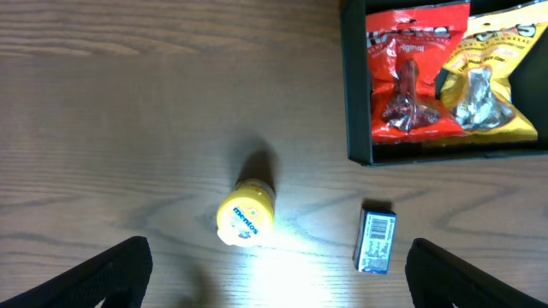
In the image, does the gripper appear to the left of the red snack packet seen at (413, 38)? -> Yep
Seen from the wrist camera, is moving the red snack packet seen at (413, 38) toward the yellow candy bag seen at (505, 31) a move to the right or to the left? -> Right
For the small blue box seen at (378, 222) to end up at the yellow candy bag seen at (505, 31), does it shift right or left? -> Right
